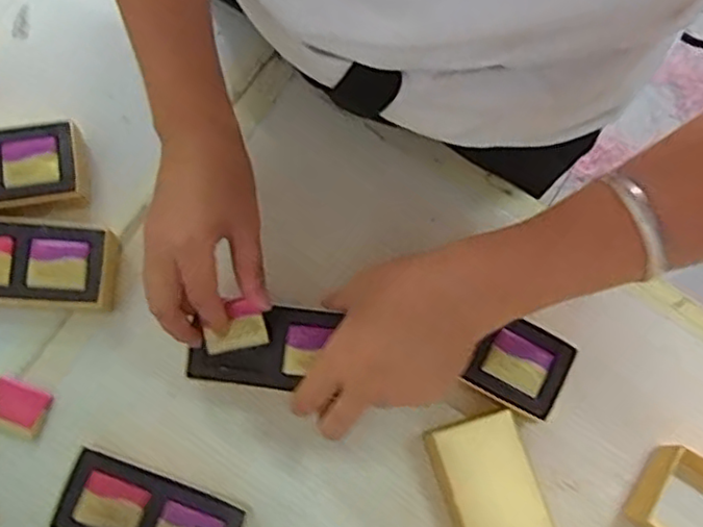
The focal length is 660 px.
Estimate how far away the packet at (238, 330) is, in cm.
40.6
